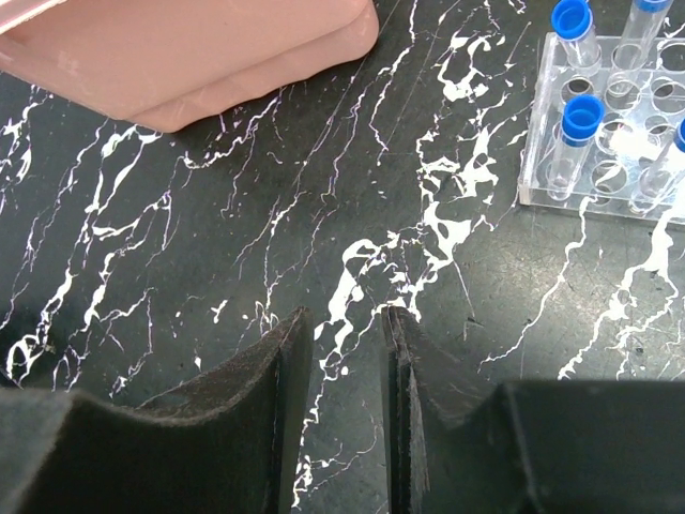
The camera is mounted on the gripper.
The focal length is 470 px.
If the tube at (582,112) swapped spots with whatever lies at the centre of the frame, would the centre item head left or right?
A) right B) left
A)
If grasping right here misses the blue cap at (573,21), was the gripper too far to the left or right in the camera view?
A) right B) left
B)
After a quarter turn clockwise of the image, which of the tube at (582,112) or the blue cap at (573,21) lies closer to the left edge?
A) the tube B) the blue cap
A)
